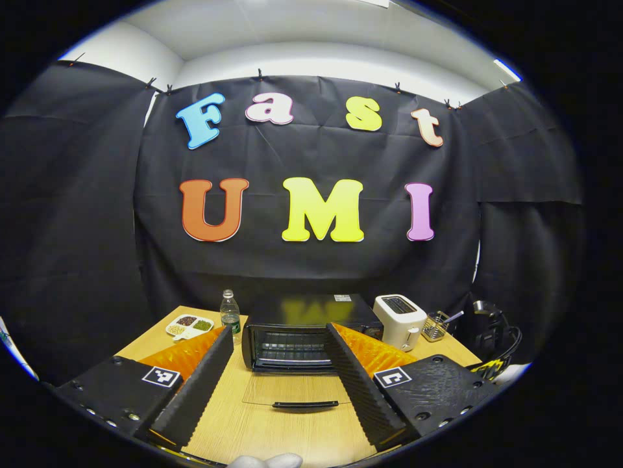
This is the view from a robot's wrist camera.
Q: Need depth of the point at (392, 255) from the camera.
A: 87.0 centimeters from the camera.
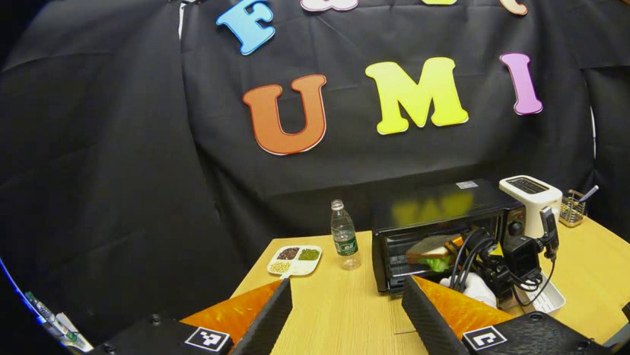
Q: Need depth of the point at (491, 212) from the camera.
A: 38.2 centimeters from the camera.
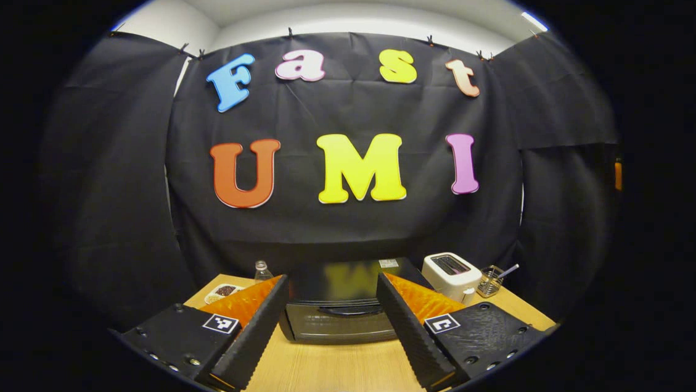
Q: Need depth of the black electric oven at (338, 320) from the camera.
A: 32.7 centimeters from the camera.
